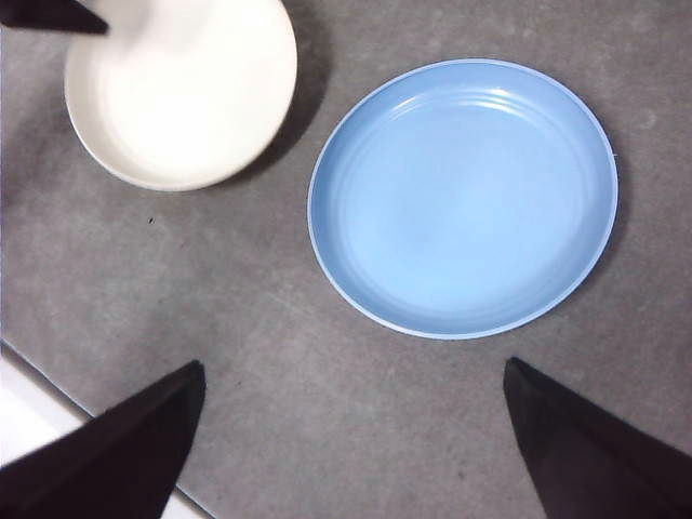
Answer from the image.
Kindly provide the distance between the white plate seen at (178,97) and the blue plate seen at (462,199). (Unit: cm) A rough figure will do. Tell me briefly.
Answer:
Approximately 26 cm.
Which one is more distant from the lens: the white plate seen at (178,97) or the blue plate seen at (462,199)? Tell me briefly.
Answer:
The white plate is further away.
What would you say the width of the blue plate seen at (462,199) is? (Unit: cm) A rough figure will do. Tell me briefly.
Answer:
I'd say 20 cm.
